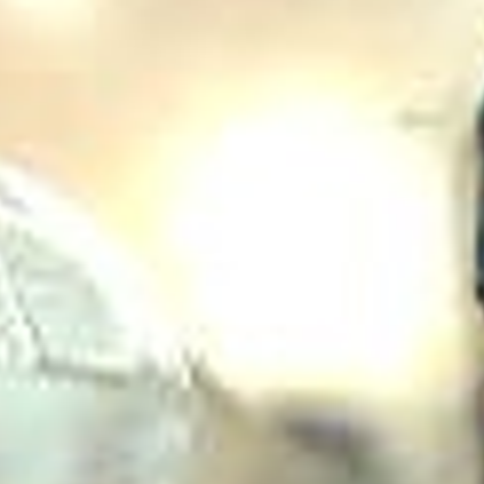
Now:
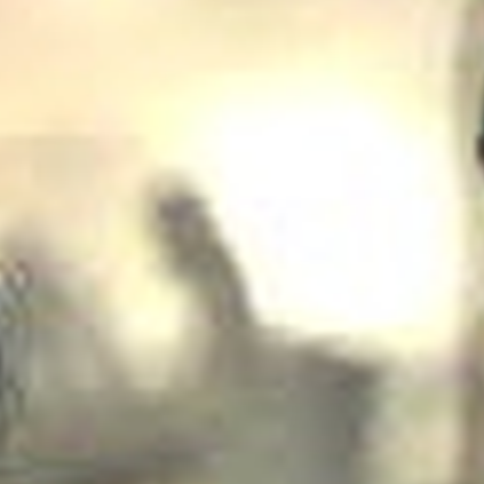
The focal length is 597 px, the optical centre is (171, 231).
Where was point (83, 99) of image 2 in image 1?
[143, 250]
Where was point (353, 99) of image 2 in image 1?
[367, 237]
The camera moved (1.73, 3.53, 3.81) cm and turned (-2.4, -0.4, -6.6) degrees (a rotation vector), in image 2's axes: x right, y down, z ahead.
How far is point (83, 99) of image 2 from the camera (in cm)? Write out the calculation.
Match in image 1: (143, 250)
Lens distortion: small
With the camera's turn undone = (143, 250) rotated by (2.4, 0.4, 6.6) degrees = (147, 222)
Disparity in y = 222 - 99 = 123 px
Pixels from centre = 222 - 231 = -9 px
Depth = (focal length * move down - pixels from centre * move ahead) / disparity = (597 * 3.53 - (-9) * 3.81) / 123 = (2107.41 - (-34.29)) / 123 = 2141.7 / 123 = 17.4 cm
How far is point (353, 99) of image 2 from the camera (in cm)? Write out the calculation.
Match in image 1: (367, 237)
Lens distortion: too large to triangulate
Estimated depth ≈ 14.8 cm
